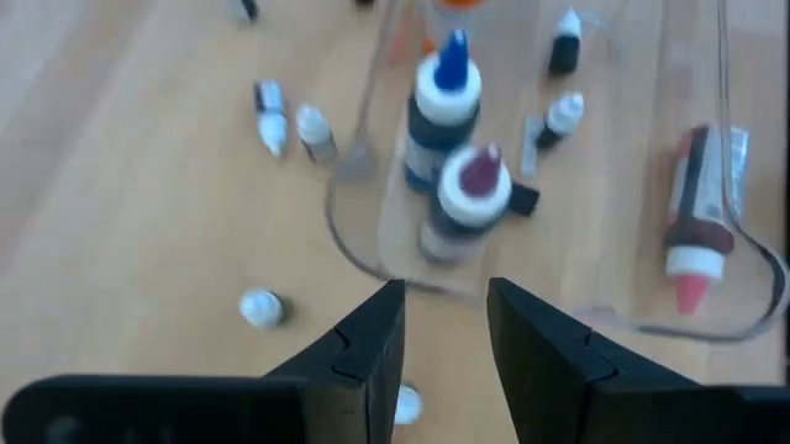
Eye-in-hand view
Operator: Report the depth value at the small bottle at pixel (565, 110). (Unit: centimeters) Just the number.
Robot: 23.3
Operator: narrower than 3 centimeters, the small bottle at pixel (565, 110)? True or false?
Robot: True.
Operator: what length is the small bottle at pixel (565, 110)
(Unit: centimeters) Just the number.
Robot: 4.1
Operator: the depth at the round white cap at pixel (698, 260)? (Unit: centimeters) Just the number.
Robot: 23.3
